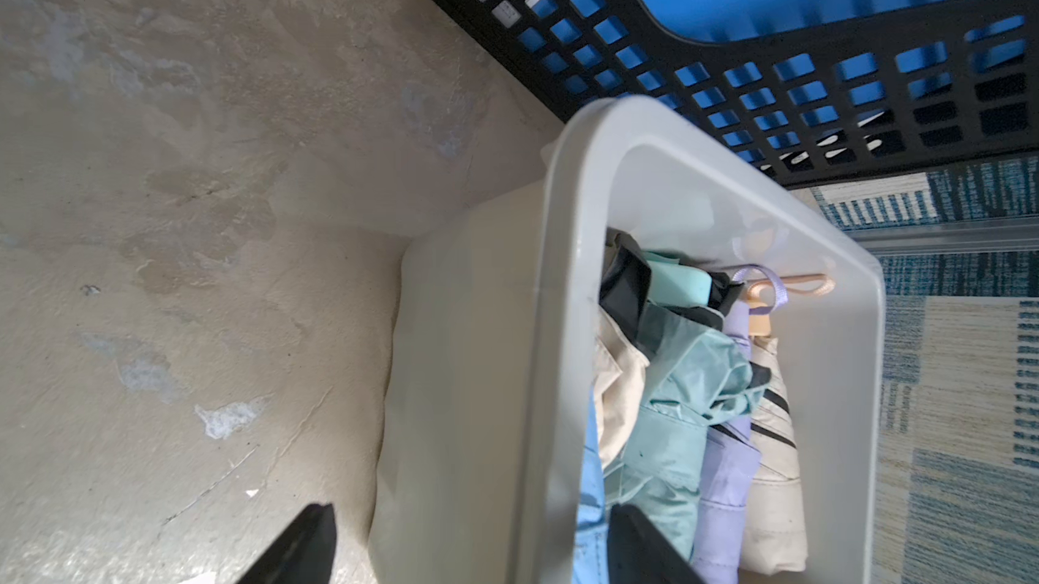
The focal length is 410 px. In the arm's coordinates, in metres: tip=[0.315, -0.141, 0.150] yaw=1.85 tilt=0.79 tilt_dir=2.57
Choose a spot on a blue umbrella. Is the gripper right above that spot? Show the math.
Blue umbrella: pixel (590, 538)
Where the gripper would land: (312, 406)
Gap right in the picture ≈ 0.057 m
Gap up in the picture ≈ -0.027 m
Picture right, in the arm's axes = (cos(yaw), sin(yaw)) = (cos(1.85), sin(1.85)) = (-0.276, 0.961)
Picture up, in the arm's axes = (-sin(yaw), cos(yaw)) = (-0.961, -0.276)
Move = gap right × picture right + gap up × picture up = 0.057 × (-0.276, 0.961) + (-0.027) × (-0.961, -0.276) = (0.010, 0.062) m
Goal = tip + move = (0.315, -0.141) + (0.010, 0.062) = (0.325, -0.079) m
Distance to move = √(0.010² + 0.062²) = 0.063 m
Lined up (within 0.02 m)? 0.063 ≥ 0.02, so no
